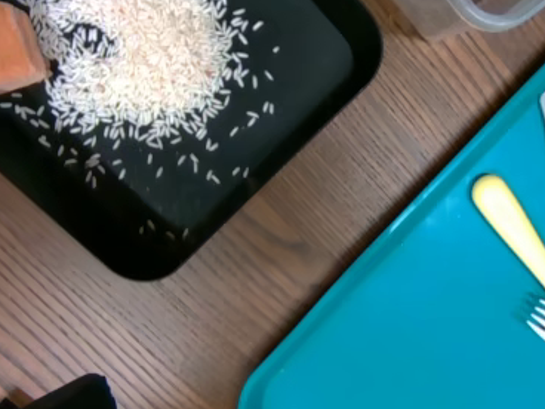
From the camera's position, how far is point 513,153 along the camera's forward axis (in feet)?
0.914

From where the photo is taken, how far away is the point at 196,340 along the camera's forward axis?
1.013 ft

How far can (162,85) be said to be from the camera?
28.3cm

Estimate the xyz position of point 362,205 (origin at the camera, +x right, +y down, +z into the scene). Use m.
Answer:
(0.055, 0.000, 0.291)

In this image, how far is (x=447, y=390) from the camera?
30.4cm

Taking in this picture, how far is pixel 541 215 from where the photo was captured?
28.3 cm

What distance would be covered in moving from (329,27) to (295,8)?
0.84 inches

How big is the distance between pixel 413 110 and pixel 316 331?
149mm

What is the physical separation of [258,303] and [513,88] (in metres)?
0.204

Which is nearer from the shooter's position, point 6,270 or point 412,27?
point 412,27

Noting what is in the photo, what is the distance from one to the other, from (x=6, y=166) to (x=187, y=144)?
0.093 m

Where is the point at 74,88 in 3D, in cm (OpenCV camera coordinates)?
(-10.7, -6.3, 28.6)

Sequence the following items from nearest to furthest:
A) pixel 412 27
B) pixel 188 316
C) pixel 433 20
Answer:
pixel 433 20 < pixel 412 27 < pixel 188 316

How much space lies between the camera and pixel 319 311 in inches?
11.40

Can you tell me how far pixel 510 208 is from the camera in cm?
27.7

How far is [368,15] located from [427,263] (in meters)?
0.150

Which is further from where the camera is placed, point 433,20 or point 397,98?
point 397,98

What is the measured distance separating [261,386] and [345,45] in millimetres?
213

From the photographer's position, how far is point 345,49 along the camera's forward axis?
27.7 cm

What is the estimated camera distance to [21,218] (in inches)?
11.87

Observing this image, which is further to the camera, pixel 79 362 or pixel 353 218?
pixel 79 362

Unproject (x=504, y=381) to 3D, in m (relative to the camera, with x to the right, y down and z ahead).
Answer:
(0.156, 0.120, 0.301)

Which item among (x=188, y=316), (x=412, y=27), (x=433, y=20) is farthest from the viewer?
(x=188, y=316)
